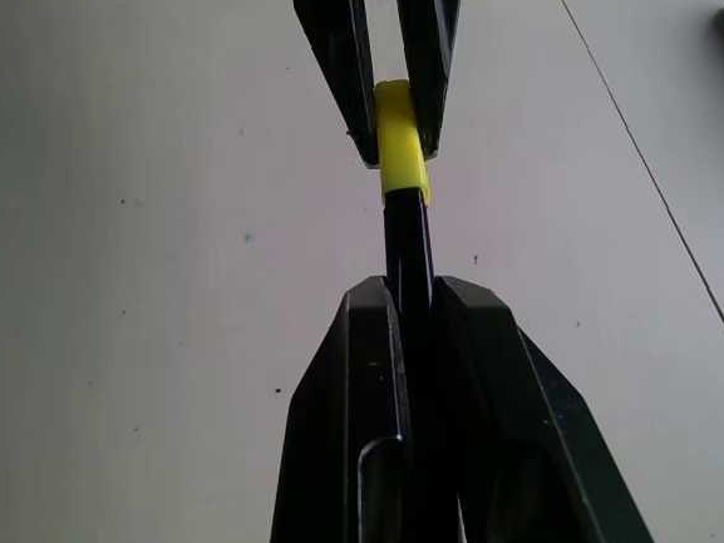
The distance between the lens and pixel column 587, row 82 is 29 cm.
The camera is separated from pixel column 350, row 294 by 9 cm.
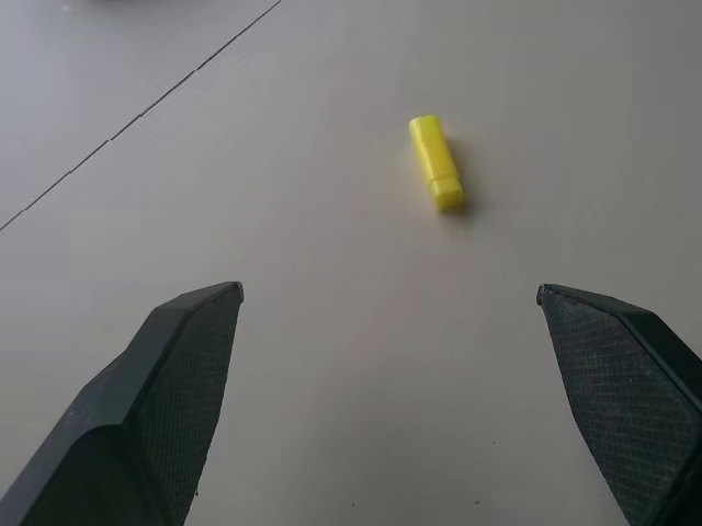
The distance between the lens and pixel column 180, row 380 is 7 cm.
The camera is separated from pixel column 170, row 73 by 21 cm.
